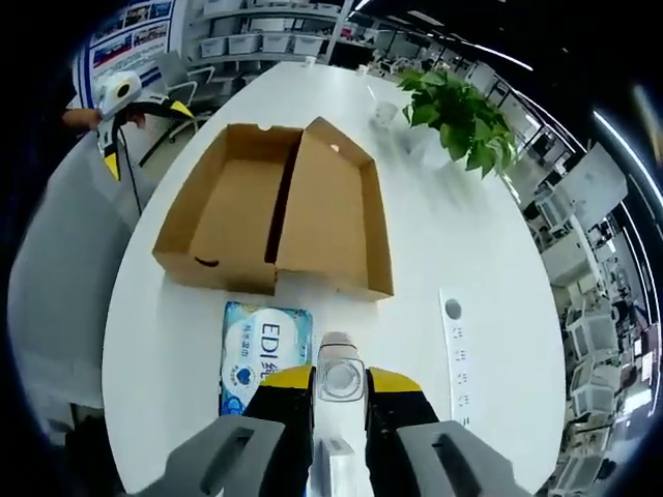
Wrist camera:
Range to the flat white strip at 453,331 in inches? A rough figure will do. Reply in plain English.
=> Maybe 13 in.
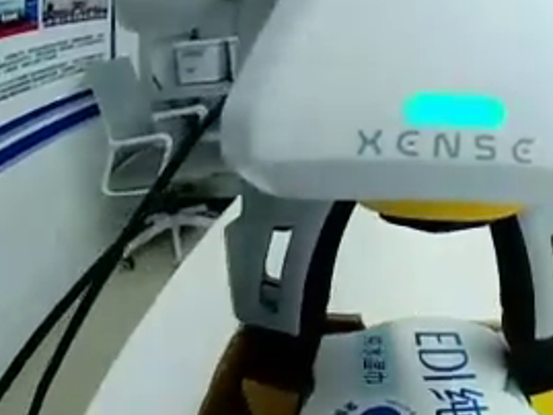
Range to the point at 151,77 in inches? A rough figure will do. Reply in plain English.
=> Maybe 88 in.
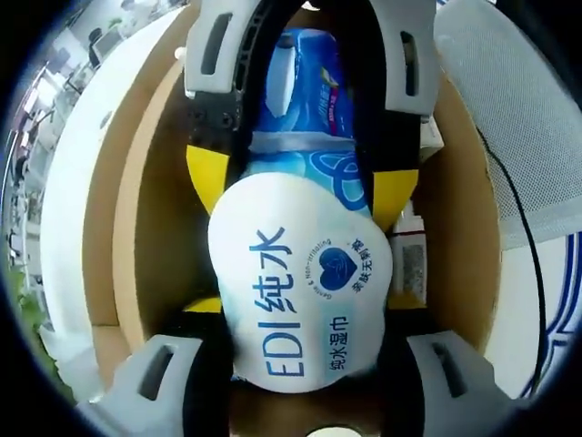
Range to the point at 324,308 in inches? A rough figure will do. Reply in plain English.
=> Maybe 3 in.
